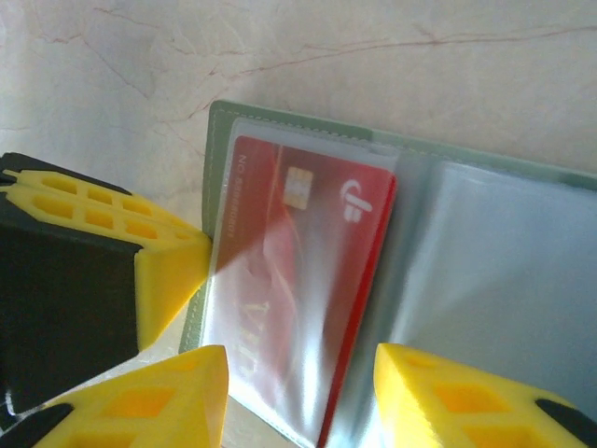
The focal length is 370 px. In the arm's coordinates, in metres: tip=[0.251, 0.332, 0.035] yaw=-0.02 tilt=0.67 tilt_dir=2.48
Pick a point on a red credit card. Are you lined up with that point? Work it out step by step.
Red credit card: at (305, 217)
Spot straight below the gripper: (327, 343)
Gap right in the image ≈ -0.006 m
Gap up in the image ≈ 0.036 m
Image right, in the arm's axes = (cos(yaw), sin(yaw)) = (cos(-0.02), sin(-0.02)) = (1.000, -0.020)
Image up, in the arm's axes = (-sin(yaw), cos(yaw)) = (0.020, 1.000)
Move = gap right × image right + gap up × image up = -0.006 × (1.000, -0.020) + 0.036 × (0.020, 1.000) = (-0.005, 0.036) m
New position = tip + move = (0.251, 0.332) + (-0.005, 0.036) = (0.246, 0.368) m
Distance to move = √((-0.005)² + 0.036²) = 0.036 m
Lined up (within 0.02 m)? 0.036 ≥ 0.02, so no
